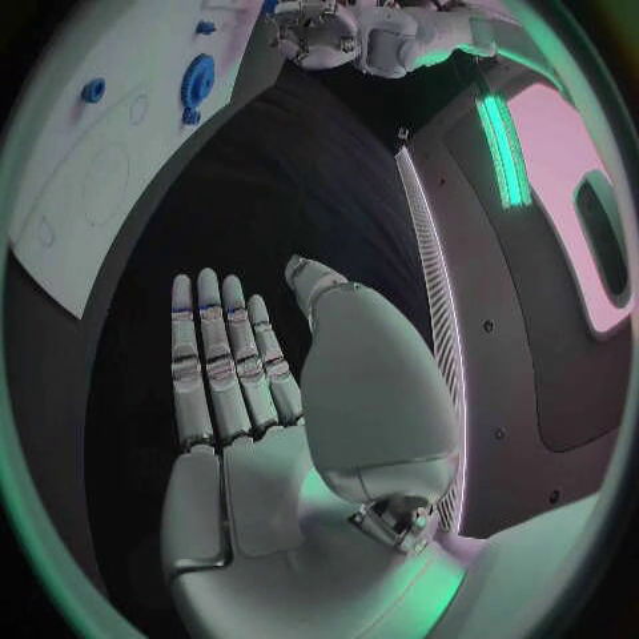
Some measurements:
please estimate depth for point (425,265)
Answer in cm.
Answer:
131.1 cm
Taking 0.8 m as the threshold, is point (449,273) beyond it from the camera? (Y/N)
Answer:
Y
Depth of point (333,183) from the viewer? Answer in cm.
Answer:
90.1 cm
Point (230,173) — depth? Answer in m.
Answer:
0.569 m
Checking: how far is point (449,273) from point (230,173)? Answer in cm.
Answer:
157.7 cm
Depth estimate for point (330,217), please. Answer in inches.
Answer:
31.9 in
